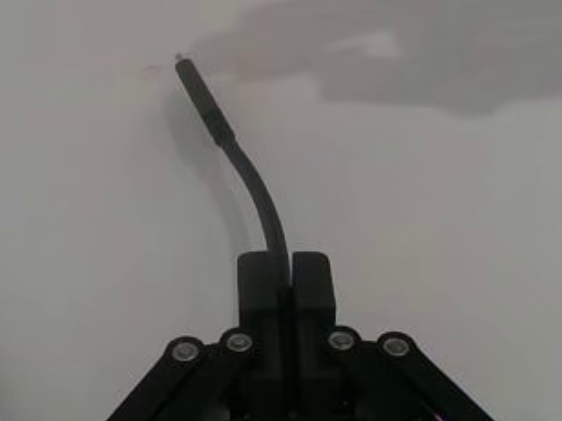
Is the camera closer to the spot at 267,33 than to the spot at 75,276? (Y/N)
=> N
Estimate the camera's range to the spot at 230,379. I need it in cm. No need to be exact.
=> ~15 cm
Please compare the spot at 478,243 and the spot at 294,64 and say which is nearer to the camera.
=> the spot at 478,243
